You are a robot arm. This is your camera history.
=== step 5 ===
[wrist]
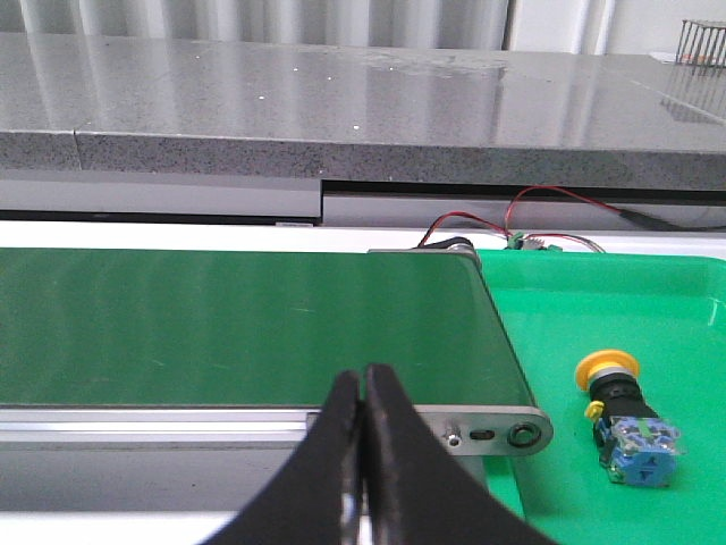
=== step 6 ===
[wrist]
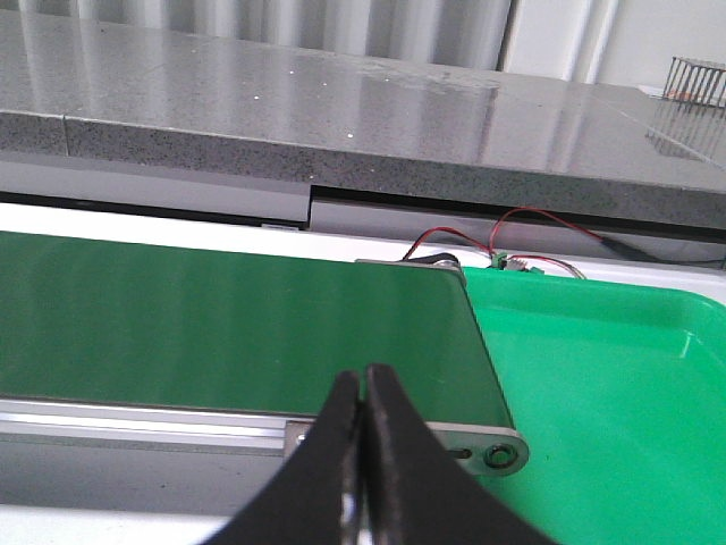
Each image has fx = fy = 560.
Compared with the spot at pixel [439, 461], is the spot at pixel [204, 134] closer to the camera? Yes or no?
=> No
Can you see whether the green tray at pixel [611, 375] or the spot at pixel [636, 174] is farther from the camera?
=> The spot at pixel [636, 174]
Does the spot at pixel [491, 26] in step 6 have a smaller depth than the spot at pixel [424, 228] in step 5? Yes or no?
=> No
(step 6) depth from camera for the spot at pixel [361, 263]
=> 0.391m
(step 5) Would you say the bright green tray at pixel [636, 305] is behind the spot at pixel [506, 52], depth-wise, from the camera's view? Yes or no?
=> No
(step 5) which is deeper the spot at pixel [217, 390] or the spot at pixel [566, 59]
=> The spot at pixel [566, 59]
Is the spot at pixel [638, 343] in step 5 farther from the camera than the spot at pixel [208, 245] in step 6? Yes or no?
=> No
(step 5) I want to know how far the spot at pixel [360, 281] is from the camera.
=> 0.361m
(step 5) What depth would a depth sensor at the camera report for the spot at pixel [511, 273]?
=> 0.470m
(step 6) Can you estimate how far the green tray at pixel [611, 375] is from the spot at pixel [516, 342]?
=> 0.071m
